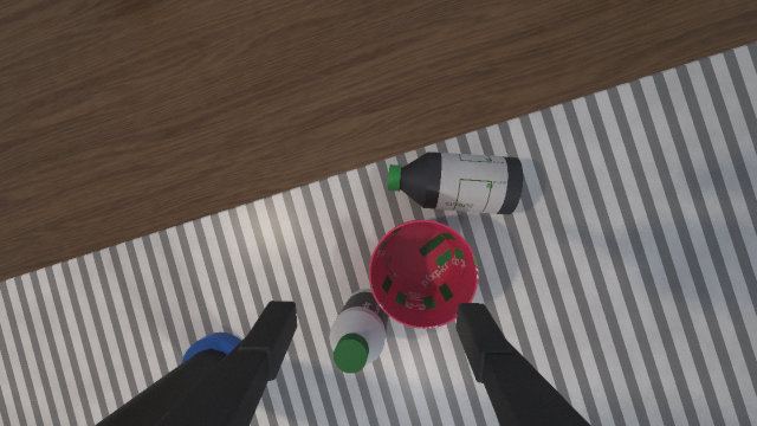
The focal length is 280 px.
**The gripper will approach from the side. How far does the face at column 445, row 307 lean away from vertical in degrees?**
3

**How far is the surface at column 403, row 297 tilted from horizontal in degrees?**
81

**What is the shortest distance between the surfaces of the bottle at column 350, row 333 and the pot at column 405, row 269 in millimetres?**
14

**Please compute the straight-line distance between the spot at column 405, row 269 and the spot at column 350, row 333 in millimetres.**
119

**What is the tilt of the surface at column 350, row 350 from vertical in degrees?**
90

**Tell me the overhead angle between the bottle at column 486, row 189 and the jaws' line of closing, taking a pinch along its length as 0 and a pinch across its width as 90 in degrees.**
4

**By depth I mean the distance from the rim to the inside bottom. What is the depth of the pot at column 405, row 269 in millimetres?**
88

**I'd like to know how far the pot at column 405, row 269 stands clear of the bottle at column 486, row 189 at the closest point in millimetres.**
15

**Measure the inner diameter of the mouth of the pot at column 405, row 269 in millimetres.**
99

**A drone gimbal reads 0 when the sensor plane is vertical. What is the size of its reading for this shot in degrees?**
85

